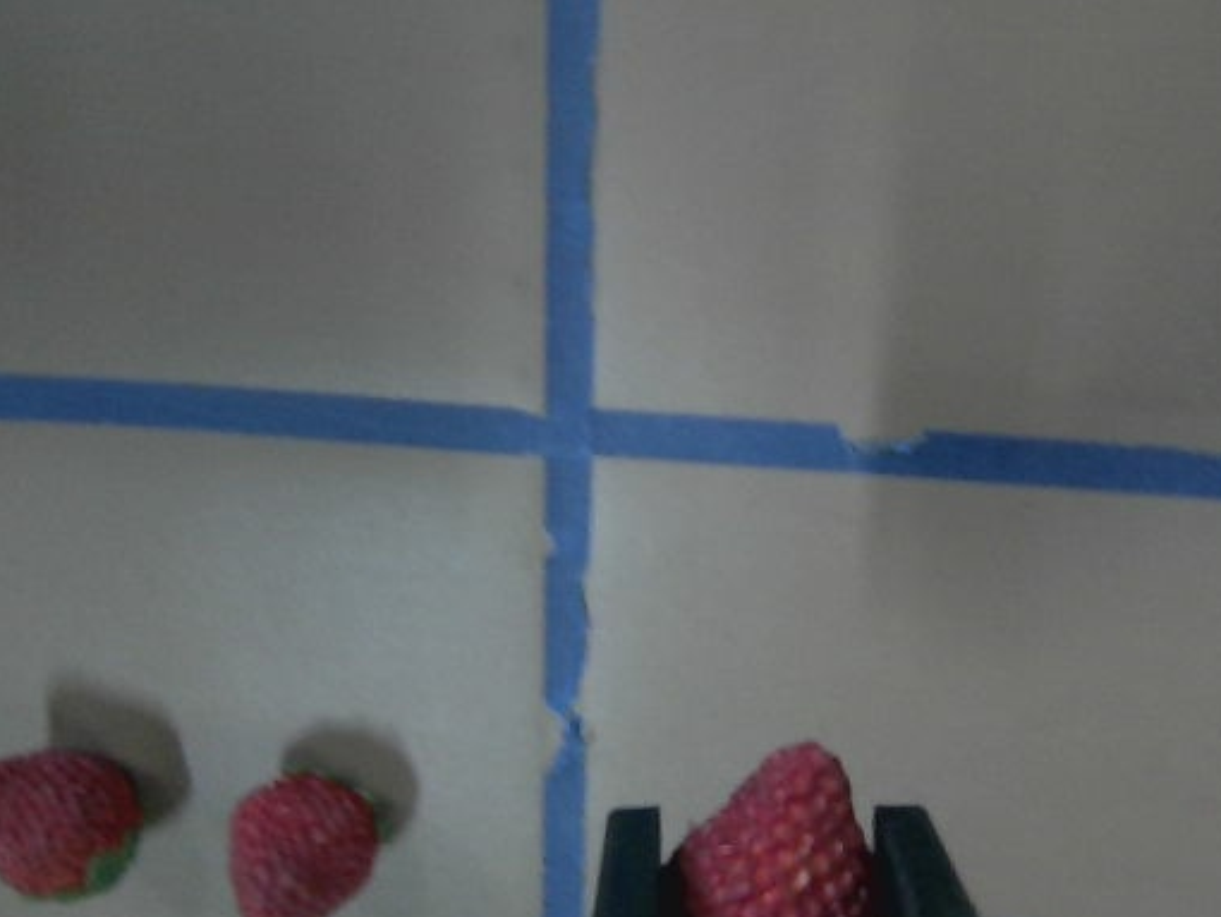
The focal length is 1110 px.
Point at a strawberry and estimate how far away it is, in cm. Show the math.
Pixel: (53, 815)
Opposite edges: (36, 754), (63, 899)
Span in the image = √((63 - 36)² + (899 - 754)²) = 147 px
True span ≈ 3.2 cm
Depth = focal length × true span / span in the image = 1110 × 3.2 / 147 = 24.2 cm
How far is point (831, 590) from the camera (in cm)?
22.8
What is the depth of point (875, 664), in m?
0.232
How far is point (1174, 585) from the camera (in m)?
0.221
